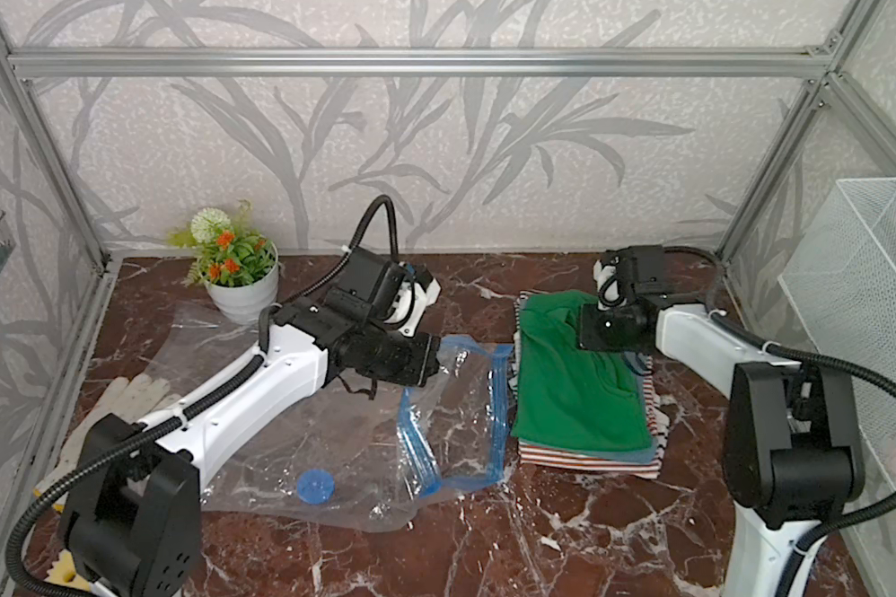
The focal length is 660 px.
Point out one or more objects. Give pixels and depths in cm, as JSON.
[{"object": "white pot with plant", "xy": [238, 268], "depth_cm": 101.2}]
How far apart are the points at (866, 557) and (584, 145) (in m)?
0.731
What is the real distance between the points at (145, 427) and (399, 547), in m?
0.488
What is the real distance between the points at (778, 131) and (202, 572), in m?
1.102
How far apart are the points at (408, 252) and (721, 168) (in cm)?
56.3
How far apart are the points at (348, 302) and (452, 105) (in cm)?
49.6
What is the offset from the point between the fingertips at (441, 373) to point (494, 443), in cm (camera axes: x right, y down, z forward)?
8.5, 11.0, 9.4
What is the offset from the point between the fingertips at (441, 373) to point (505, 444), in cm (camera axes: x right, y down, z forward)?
10.0, 10.9, 8.3
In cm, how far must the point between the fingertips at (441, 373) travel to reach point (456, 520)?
21.5
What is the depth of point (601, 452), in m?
0.941
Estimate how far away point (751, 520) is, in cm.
58.7
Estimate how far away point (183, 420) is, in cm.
50.2
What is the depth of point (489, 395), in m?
0.966
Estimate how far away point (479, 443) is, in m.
0.986
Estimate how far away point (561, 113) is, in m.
1.058
